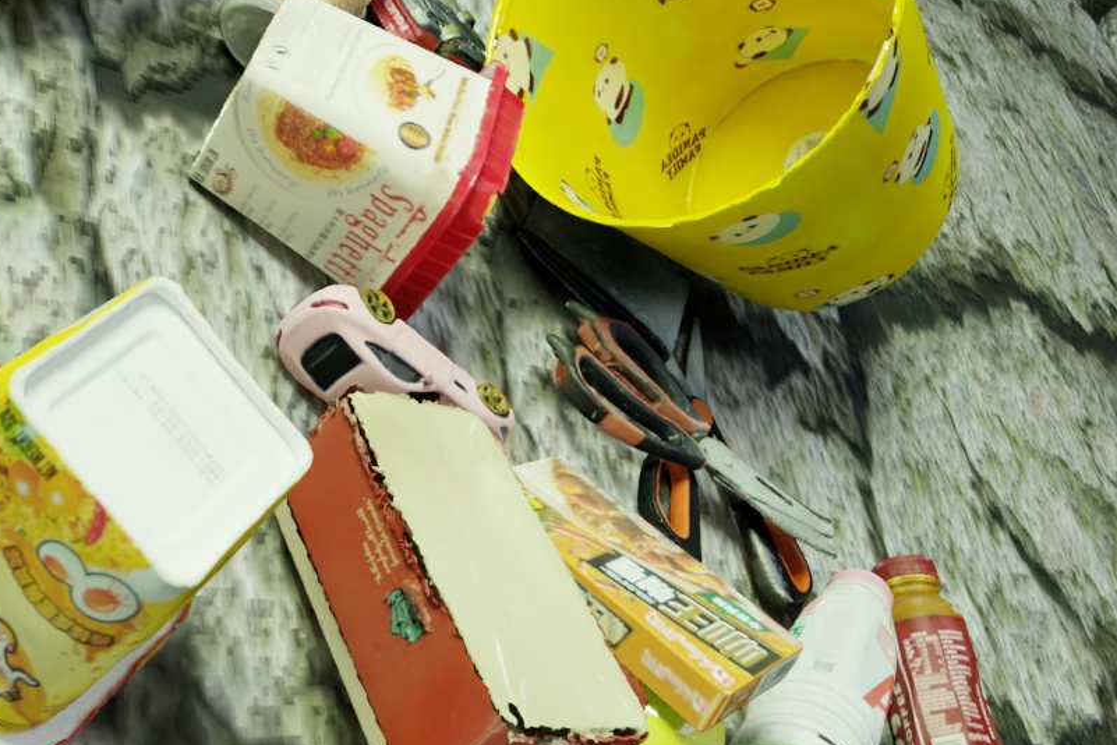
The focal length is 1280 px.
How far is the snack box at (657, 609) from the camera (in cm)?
59.2
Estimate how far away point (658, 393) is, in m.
0.73
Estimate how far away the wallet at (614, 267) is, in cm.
78.1
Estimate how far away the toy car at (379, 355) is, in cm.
57.8
